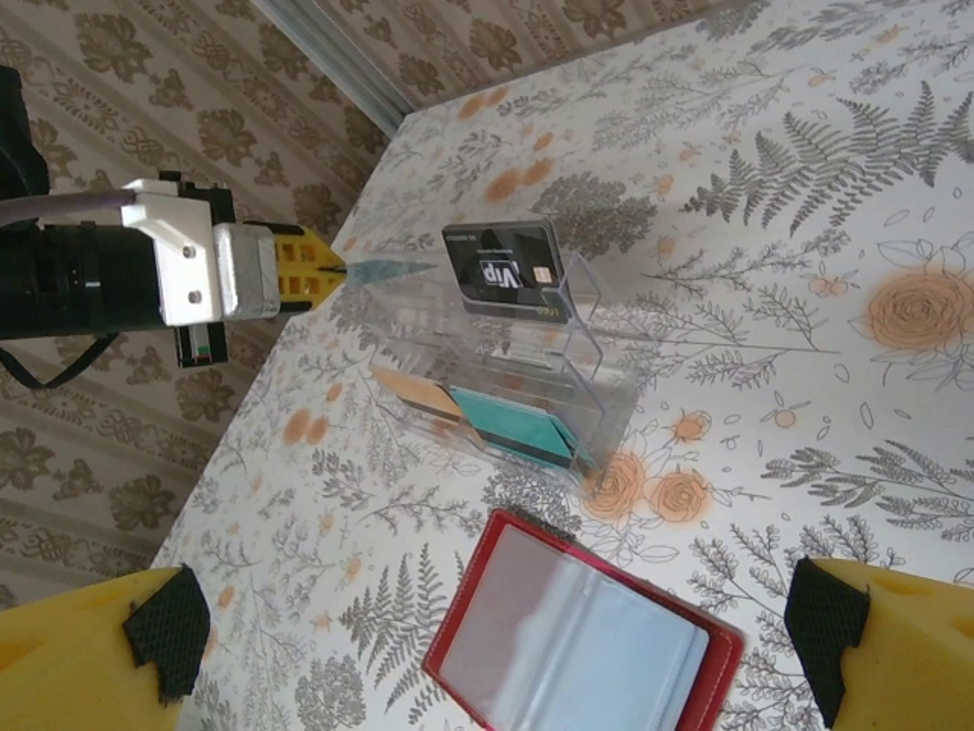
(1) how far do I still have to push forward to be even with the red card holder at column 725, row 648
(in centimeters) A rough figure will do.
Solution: 11 cm from the fingertips.
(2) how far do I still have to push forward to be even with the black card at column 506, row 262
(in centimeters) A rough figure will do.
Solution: 25 cm from the fingertips.
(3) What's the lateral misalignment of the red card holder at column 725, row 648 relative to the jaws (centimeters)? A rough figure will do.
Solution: 10 cm right, approximately.
